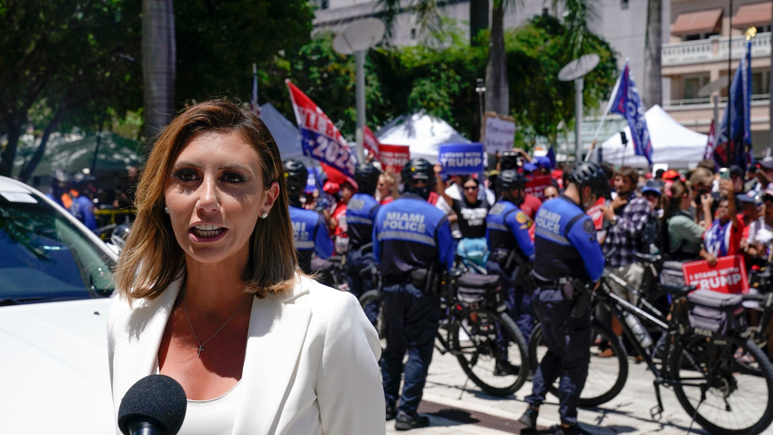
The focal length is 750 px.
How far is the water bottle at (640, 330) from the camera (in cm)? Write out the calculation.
Opposite edges: (627, 313), (649, 346)
Actual size: about 33.4 cm
Apparent size = sqrt((649 - 627)^2 + (346 - 313)^2) = 40 px
Distance from the camera = focal length * actual size / apparent size = 750 * 33.4 / 40 = 626.2 cm
